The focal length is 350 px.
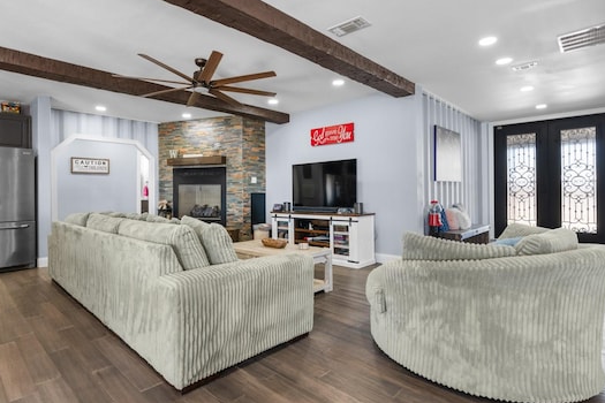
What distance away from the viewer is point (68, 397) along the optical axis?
188 cm

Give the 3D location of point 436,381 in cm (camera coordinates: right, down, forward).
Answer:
(76, 103, 212)

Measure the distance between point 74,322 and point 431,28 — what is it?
4118 millimetres

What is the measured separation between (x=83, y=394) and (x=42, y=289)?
2.66 m

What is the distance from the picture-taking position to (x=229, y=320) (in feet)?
7.11

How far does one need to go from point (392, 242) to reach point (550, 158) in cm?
391

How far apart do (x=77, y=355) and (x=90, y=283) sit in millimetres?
846

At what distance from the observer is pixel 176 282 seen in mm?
1939

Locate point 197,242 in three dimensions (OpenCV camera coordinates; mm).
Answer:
(-703, 270, 2297)

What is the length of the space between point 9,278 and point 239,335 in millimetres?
4102

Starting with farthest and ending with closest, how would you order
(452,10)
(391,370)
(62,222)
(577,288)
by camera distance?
1. (62,222)
2. (452,10)
3. (391,370)
4. (577,288)

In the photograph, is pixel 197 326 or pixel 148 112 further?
pixel 148 112

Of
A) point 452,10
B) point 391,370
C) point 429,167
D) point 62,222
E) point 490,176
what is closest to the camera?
point 391,370

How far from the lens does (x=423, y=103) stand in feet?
17.4

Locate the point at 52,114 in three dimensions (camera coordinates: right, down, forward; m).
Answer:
(-4.30, -1.50, 5.67)

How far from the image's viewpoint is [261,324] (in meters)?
2.38

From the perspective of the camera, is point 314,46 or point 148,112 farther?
point 148,112

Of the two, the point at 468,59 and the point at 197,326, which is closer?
the point at 197,326

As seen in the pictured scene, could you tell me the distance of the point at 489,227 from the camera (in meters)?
6.87

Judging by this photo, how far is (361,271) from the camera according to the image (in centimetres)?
498

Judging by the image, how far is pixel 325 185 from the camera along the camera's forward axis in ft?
19.5

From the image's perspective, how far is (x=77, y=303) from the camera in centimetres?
342

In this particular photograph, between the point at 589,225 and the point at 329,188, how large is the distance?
4.77 meters
